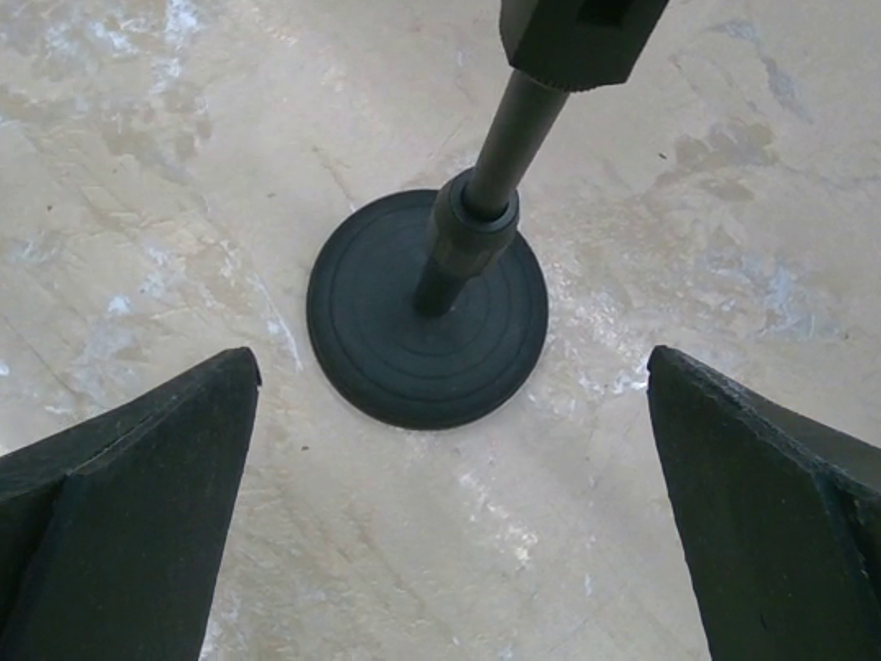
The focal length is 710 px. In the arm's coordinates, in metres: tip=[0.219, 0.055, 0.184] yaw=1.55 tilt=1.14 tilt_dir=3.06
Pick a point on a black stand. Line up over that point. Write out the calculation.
Black stand: at (388, 296)
Spot straight below the gripper: (399, 461)
Gap right in the image ≈ -0.007 m
Gap up in the image ≈ 0.070 m
Image right, in the arm's axes = (cos(yaw), sin(yaw)) = (cos(1.55), sin(1.55)) = (0.021, 1.000)
Image up, in the arm's axes = (-sin(yaw), cos(yaw)) = (-1.000, 0.021)
Move = gap right * image right + gap up * image up = -0.007 * (0.021, 1.000) + 0.070 * (-1.000, 0.021) = (-0.070, -0.006) m
Goal = tip + move = (0.219, 0.055) + (-0.070, -0.006) = (0.149, 0.049) m
Length of the move = sqrt((-0.070)^2 + (-0.006)^2) = 0.070 m
Lined up to begin with (within 0.02 m)? 0.070 >= 0.02, so no
